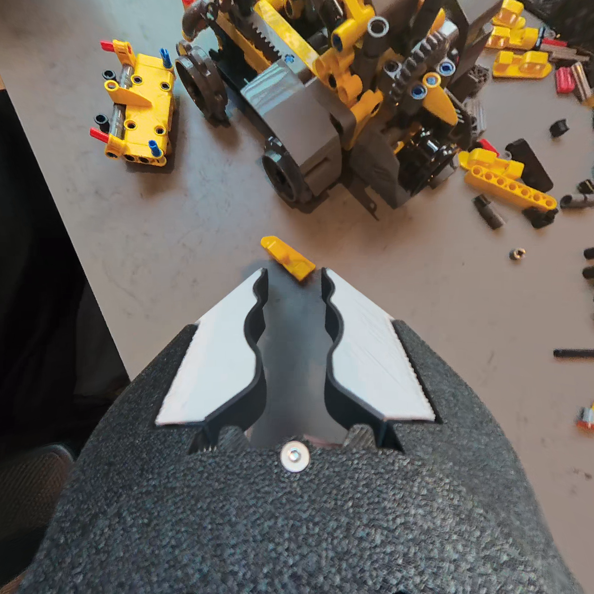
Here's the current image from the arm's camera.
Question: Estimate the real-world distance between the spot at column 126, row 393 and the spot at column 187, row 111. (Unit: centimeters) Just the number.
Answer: 19.4

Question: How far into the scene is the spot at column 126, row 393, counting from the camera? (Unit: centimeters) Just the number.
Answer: 6.8

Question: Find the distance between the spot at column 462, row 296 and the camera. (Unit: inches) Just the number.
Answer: 6.3

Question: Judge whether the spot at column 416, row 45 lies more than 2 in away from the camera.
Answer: yes

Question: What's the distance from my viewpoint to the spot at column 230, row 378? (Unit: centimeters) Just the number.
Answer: 7.3

